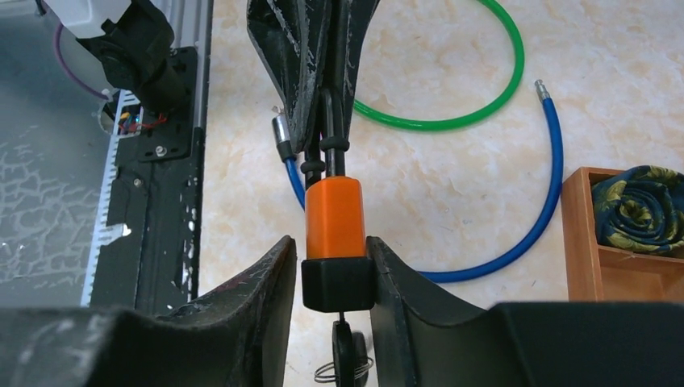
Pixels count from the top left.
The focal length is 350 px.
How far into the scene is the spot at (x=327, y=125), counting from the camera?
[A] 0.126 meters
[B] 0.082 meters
A
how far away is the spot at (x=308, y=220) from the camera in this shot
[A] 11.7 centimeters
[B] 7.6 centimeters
A
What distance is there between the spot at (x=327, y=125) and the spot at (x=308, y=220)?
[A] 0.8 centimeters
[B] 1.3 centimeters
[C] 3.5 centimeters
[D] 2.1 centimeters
C
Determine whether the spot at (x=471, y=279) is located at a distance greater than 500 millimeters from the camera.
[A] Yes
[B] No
B
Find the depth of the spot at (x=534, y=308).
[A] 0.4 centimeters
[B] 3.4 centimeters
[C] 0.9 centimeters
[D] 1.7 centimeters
B
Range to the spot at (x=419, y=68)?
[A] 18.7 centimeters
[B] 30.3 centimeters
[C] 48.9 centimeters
C
